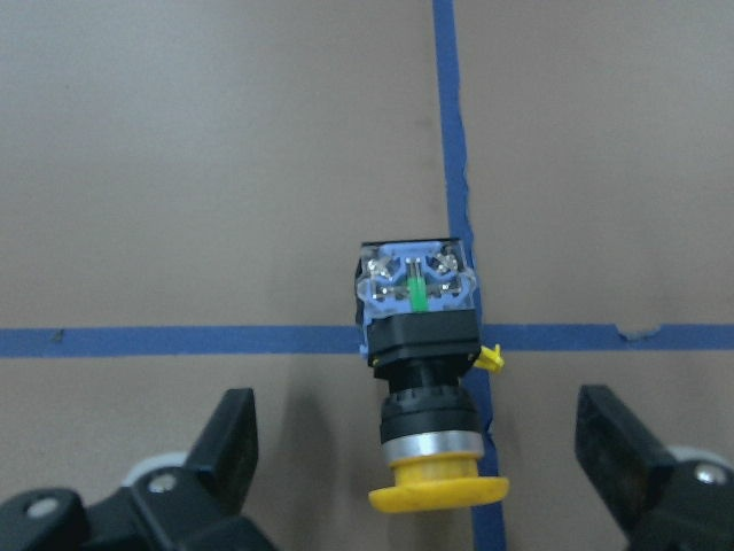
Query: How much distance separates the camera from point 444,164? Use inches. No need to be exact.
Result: 9 in
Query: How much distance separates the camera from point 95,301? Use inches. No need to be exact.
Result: 7 in
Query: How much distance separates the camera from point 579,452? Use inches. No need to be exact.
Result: 6 in
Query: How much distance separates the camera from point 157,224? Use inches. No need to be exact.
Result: 8 in
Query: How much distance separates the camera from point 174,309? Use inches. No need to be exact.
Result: 7 in
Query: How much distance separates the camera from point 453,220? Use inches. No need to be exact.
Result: 8 in
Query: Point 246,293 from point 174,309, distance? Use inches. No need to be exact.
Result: 1 in
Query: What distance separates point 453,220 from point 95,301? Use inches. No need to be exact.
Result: 5 in
